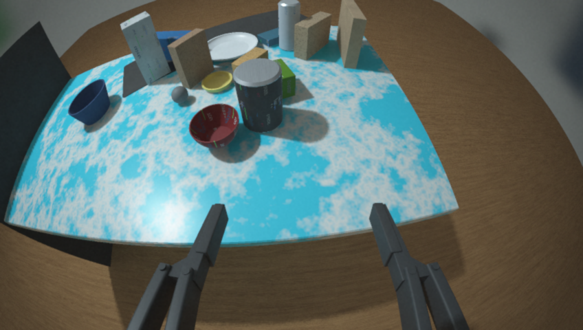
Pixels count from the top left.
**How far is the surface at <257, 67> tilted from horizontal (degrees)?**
About 0°.

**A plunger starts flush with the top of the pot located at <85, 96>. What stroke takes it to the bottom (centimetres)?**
About 6 cm.

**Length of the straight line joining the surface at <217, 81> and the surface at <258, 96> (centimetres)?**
About 21 cm.

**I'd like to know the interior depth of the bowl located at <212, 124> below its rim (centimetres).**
About 4 cm.

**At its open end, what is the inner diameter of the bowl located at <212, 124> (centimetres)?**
About 8 cm.

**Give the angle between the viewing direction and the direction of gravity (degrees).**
About 31°.

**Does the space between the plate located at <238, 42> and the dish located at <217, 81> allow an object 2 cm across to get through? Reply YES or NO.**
YES.

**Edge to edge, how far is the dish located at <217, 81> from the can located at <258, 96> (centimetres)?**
About 9 cm.

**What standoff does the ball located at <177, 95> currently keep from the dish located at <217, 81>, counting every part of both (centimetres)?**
About 3 cm.

